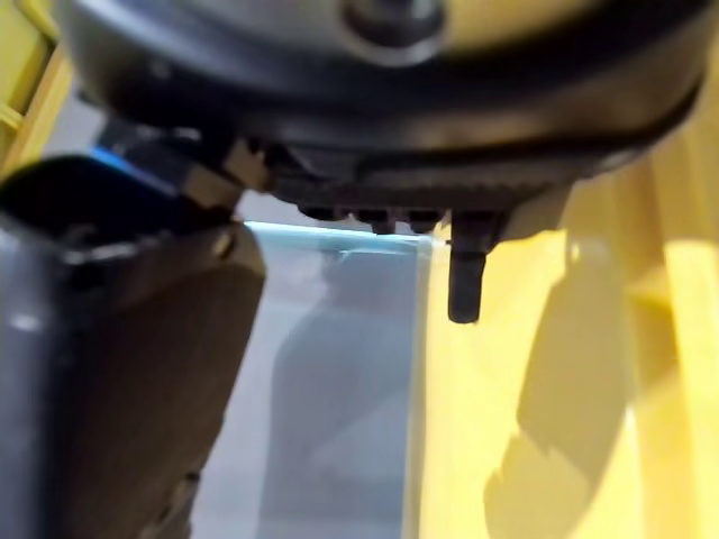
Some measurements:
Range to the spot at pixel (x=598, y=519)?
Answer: Around 7.8 cm.
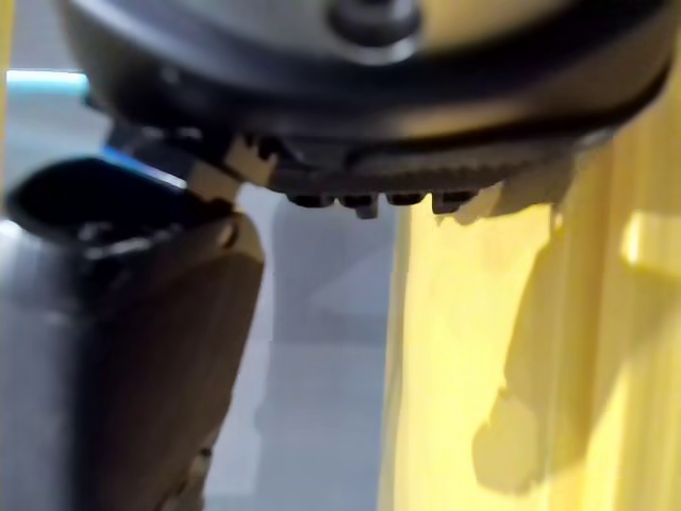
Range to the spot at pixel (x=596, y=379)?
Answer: Around 7.7 cm.
